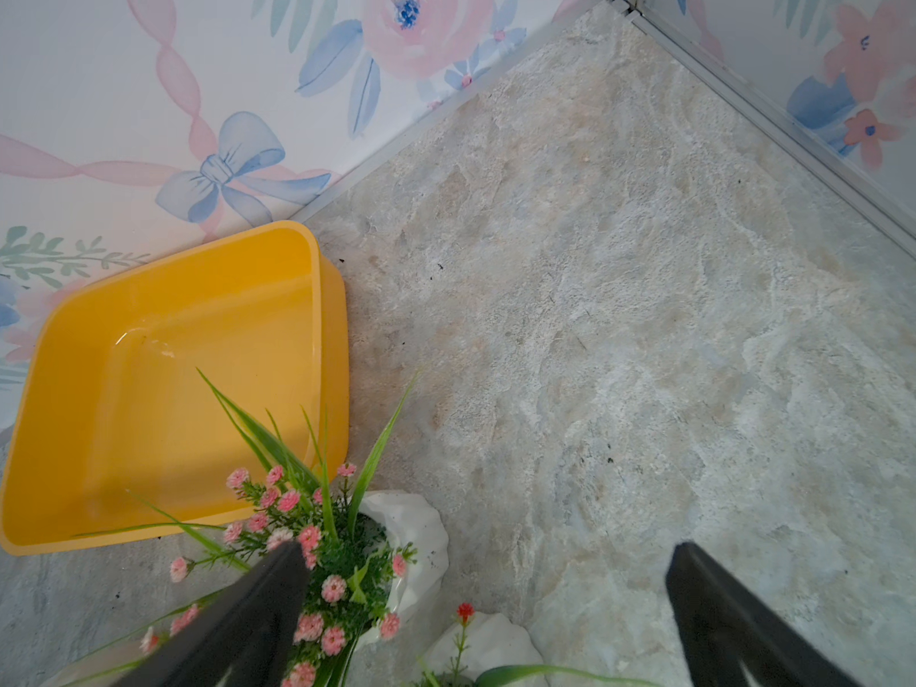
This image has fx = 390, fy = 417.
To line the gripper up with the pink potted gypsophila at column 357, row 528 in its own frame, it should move 0.092 m left and 0.131 m down.
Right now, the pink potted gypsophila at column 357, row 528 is 0.198 m from the gripper tips.
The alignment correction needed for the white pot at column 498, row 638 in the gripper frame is 0.003 m right and 0.198 m down.
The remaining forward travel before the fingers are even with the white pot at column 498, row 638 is 0.090 m.
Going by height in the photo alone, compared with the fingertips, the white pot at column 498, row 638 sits lower.
